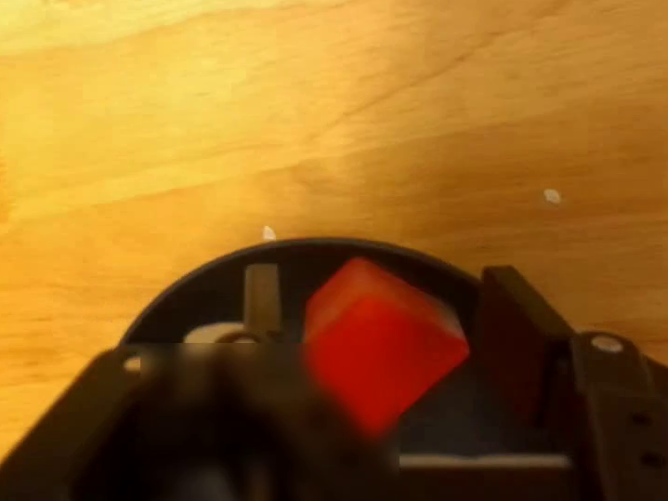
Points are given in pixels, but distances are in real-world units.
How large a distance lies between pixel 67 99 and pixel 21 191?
0.154 feet

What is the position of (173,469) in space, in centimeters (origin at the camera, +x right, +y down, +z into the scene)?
(-2.8, 3.8, 11.5)

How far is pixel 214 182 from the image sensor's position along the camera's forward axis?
0.271 m

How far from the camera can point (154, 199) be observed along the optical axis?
278 mm

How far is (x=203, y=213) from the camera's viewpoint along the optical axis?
10.83 inches

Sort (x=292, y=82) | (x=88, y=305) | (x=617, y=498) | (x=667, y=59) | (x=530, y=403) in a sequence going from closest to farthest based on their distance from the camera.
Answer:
(x=617, y=498), (x=530, y=403), (x=667, y=59), (x=292, y=82), (x=88, y=305)

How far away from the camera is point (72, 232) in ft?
0.949

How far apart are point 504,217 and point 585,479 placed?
6.61 inches

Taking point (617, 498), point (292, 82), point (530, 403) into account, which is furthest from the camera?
point (292, 82)

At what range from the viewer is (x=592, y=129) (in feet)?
0.795

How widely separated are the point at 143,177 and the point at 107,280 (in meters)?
0.050

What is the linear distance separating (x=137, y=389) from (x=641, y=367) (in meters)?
0.086

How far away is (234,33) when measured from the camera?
25.7 centimetres

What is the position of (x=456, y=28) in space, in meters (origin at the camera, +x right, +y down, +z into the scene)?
(0.042, -0.077, 0.243)

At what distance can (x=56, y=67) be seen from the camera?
0.898 feet

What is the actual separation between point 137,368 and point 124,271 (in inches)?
7.38

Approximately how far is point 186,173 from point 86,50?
0.064 meters

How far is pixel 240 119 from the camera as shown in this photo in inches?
10.39

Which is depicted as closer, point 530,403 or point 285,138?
point 530,403

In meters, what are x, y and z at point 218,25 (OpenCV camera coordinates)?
(-0.044, -0.086, 0.258)

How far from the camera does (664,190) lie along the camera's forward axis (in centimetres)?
24.3

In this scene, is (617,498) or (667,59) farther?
(667,59)

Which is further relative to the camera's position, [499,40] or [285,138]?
[285,138]
